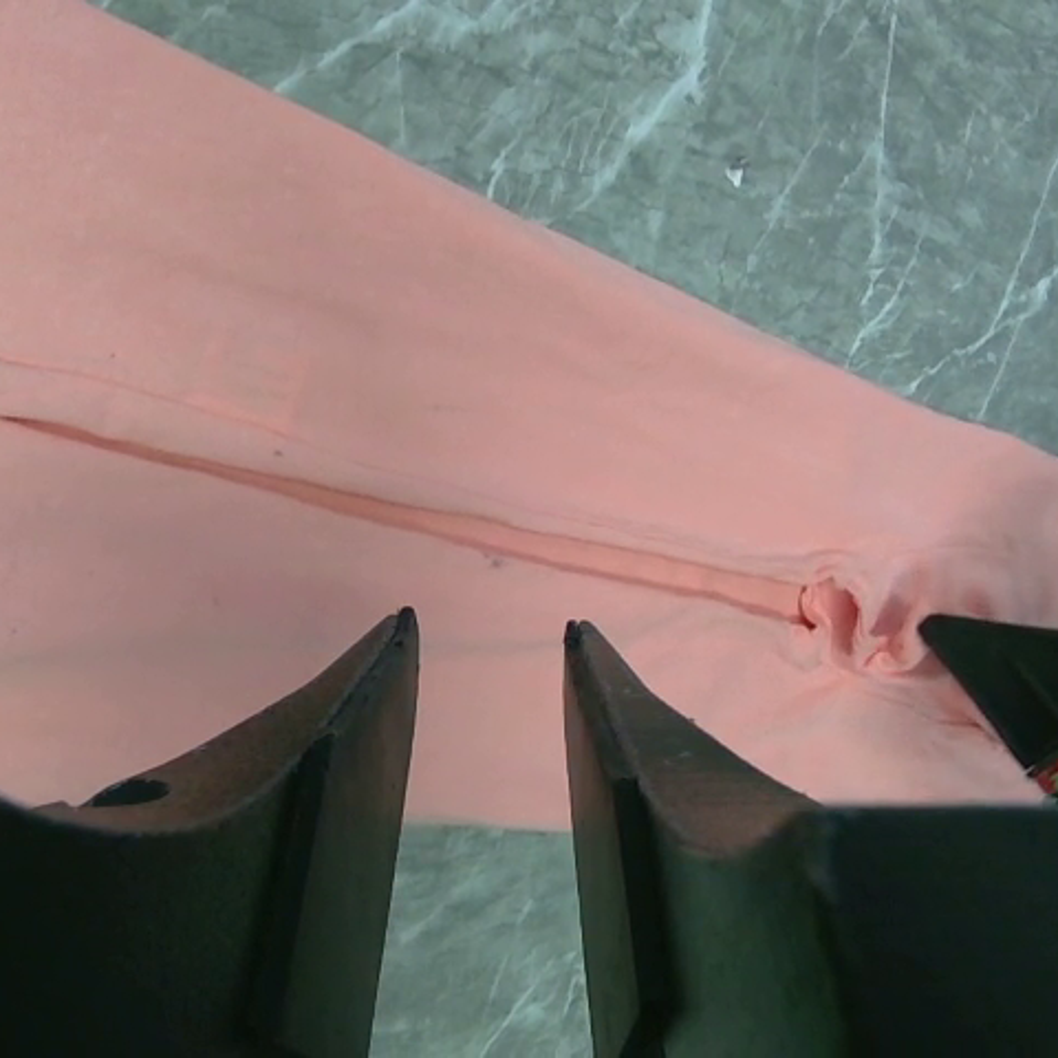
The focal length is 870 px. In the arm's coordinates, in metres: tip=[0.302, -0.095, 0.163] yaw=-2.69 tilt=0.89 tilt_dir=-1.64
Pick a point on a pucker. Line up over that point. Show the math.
Pucker: pixel (847, 613)
Going straight down, the gripper lands at: (260, 531)
Error right in the picture ~ 0.280 m
Error up in the picture ~ -0.057 m
Picture right, in the arm's axes = (cos(yaw), sin(yaw)) = (cos(-2.69), sin(-2.69)) = (-0.900, -0.436)
Picture up, in the arm's axes = (-sin(yaw), cos(yaw)) = (0.436, -0.900)
Move = error right * picture right + error up * picture up = 0.280 * (-0.900, -0.436) + (-0.057) * (0.436, -0.900) = (-0.277, -0.071) m
Goal = tip + move = (0.302, -0.095) + (-0.277, -0.071) = (0.025, -0.166) m
Distance to move = sqrt((-0.277)**2 + (-0.071)**2) = 0.286 m
Already lined up (within 0.02 m)? 0.286 >= 0.02, so no
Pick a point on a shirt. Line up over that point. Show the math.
Shirt: pixel (263, 397)
Going straight down, the gripper lands at: (260, 531)
Error right in the picture ~ 0.002 m
Error up in the picture ~ 0.043 m
Picture right, in the arm's axes = (cos(yaw), sin(yaw)) = (cos(-2.69), sin(-2.69)) = (-0.900, -0.436)
Picture up, in the arm's axes = (-sin(yaw), cos(yaw)) = (0.436, -0.900)
Move = error right * picture right + error up * picture up = 0.002 * (-0.900, -0.436) + 0.043 * (0.436, -0.900) = (0.017, -0.040) m
Goal = tip + move = (0.302, -0.095) + (0.017, -0.040) = (0.319, -0.135) m
Distance to move = sqrt(0.017**2 + (-0.040)**2) = 0.043 m
Already lined up (within 0.02 m)? 0.043 >= 0.02, so no
